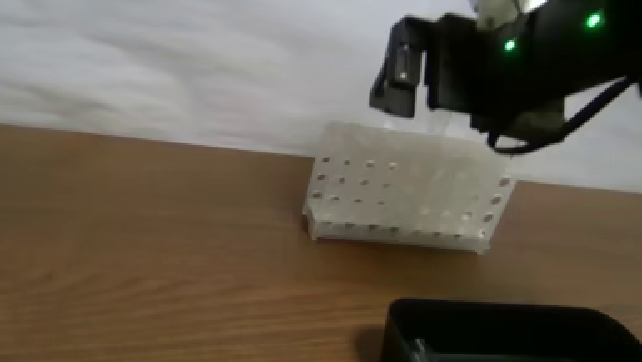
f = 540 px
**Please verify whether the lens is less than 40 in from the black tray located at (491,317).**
Yes.

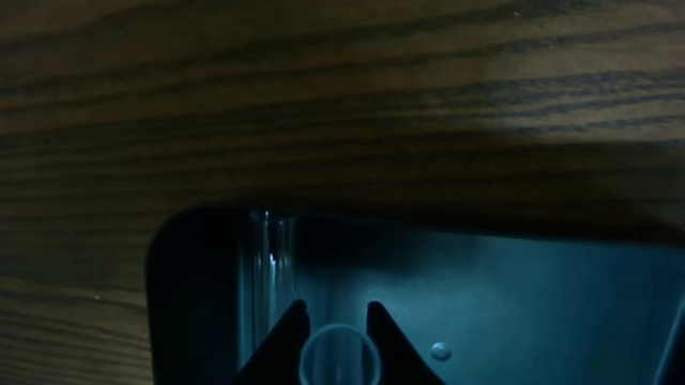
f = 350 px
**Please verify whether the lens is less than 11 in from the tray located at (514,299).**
Yes.

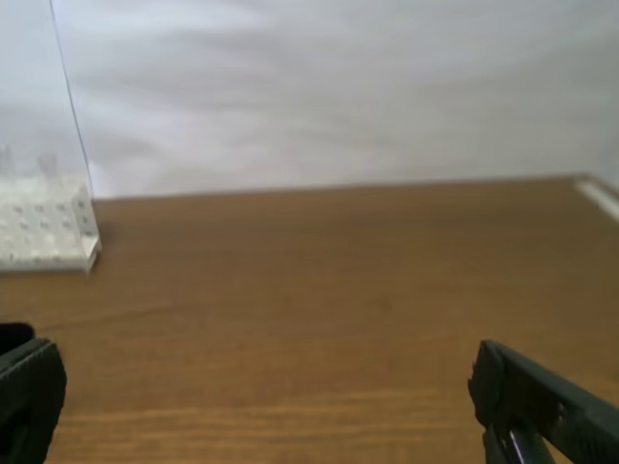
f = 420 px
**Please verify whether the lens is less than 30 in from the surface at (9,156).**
Yes.

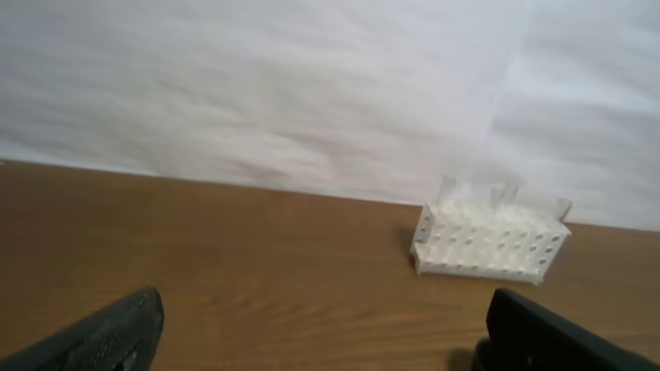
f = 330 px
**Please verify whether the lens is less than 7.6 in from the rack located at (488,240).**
No.

